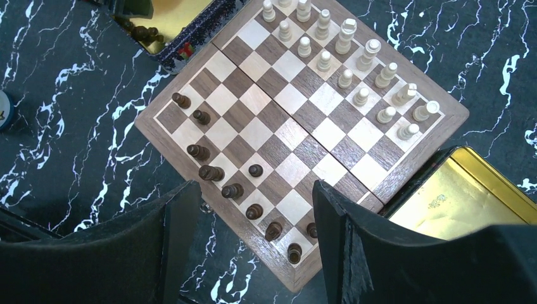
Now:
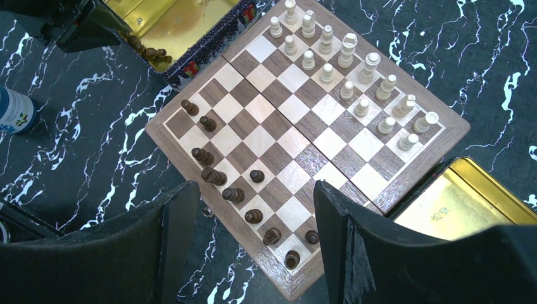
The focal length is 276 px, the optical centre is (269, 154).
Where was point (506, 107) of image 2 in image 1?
[504, 92]
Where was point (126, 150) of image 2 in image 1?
[116, 146]
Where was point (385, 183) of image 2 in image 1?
[385, 173]
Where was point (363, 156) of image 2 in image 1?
[363, 146]
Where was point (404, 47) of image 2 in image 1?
[402, 30]
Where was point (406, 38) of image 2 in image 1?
[404, 19]
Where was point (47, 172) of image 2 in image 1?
[32, 171]
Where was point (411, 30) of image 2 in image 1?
[409, 11]
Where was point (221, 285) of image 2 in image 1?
[223, 278]
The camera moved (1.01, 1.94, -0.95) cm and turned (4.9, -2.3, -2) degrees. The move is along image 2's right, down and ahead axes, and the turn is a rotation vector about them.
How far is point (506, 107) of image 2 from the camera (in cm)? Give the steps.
In image 1: (504, 92)
Lens distortion: small
Corrected for the turn = (504, 92) rotated by (-4.9, 2.3, 2) degrees = (522, 123)
Shift in x = 522 - 506 = 16 px
Pixels from centre = 522 - 269 = 253 px
Depth = (focal length * move right - pixels from centre * move ahead) / shift = (276 * 1.01 - 253 * (-0.95)) / 16 = (278.76 - (-240.35)) / 16 = 519.11 / 16 = 32.4 cm
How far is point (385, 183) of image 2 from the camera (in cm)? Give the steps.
In image 1: (385, 173)
Lens distortion: small
Corrected for the turn = (385, 173) rotated by (-4.9, 2.3, 2) degrees = (398, 202)
Shift in y = 202 - 183 = 19 px
Pixels from centre = 202 - 154 = 48 px
Depth = (focal length * move down - pixels from centre * move ahead) / shift = (276 * 1.94 - 48 * (-0.95)) / 19 = (535.44 - (-45.6)) / 19 = 581.04 / 19 = 30.6 cm
